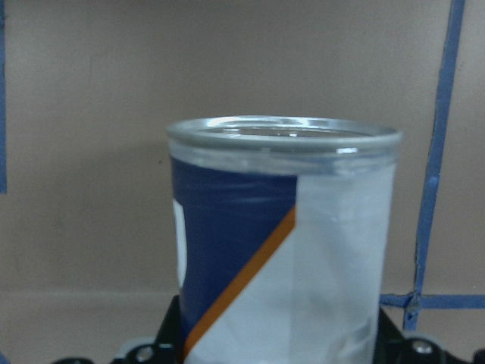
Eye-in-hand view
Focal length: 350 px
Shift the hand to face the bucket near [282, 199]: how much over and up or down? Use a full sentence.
The alignment correction needed for the bucket near [282, 199] in the gripper's own frame is 0.3 cm right and 5.5 cm up.
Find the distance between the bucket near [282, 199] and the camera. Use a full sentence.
Looking through the camera, the bucket near [282, 199] is about 13.4 cm away.
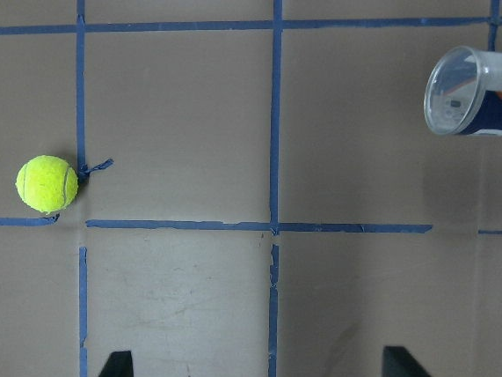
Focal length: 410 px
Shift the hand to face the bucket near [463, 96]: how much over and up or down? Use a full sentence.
The alignment correction needed for the bucket near [463, 96] in the gripper's own frame is 21.0 cm right and 14.1 cm up.
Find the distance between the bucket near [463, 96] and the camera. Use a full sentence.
Looking through the camera, the bucket near [463, 96] is about 37.5 cm away.
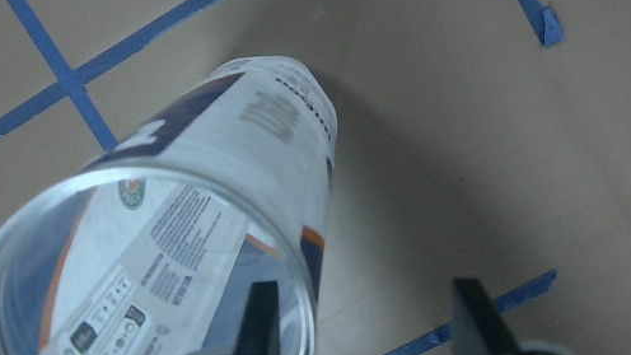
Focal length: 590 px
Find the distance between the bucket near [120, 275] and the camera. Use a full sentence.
Looking through the camera, the bucket near [120, 275] is about 19.1 cm away.
